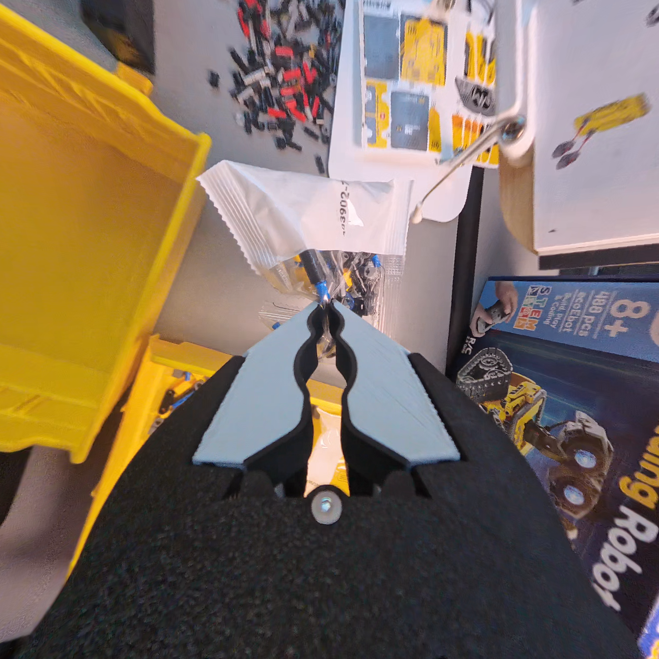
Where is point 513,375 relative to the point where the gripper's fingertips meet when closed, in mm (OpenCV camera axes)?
(189, 62, 131)

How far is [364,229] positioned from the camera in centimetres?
14.7

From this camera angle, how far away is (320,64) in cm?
25.2

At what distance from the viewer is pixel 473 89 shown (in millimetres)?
292

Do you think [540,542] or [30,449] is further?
[30,449]

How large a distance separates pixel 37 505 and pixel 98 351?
6.19 inches

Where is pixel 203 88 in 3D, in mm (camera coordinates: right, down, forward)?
(-107, -205, 235)

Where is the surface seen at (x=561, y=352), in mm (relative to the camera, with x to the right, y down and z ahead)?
(208, 21, 248)

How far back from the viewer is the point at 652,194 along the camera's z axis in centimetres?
12.2

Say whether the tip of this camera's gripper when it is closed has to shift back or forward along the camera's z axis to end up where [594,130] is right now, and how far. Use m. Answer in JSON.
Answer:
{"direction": "back", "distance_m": 0.025}

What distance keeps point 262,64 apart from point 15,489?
436 millimetres

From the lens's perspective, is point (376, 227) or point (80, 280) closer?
point (376, 227)

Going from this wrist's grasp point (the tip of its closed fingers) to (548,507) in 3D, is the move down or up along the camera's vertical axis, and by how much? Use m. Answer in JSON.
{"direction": "down", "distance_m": 0.050}

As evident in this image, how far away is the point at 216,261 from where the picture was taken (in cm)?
26.3

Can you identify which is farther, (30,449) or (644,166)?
(30,449)

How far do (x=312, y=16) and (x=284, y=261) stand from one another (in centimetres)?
26.8

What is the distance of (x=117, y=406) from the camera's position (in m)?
0.262

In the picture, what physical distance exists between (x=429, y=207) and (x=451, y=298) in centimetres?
11.3

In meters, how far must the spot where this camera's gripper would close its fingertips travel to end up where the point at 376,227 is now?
0.050

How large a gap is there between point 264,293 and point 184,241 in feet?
0.275

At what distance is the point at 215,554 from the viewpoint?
4.6cm

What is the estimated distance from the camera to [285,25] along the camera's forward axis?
23.8 centimetres

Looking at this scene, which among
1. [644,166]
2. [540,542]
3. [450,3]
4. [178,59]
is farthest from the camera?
[450,3]

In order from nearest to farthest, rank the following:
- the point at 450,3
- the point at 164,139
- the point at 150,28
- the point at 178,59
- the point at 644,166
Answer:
the point at 644,166 < the point at 164,139 < the point at 150,28 < the point at 178,59 < the point at 450,3

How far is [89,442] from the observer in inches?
6.75

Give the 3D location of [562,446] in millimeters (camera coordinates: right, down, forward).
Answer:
(193, 97, 229)

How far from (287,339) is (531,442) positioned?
0.267m
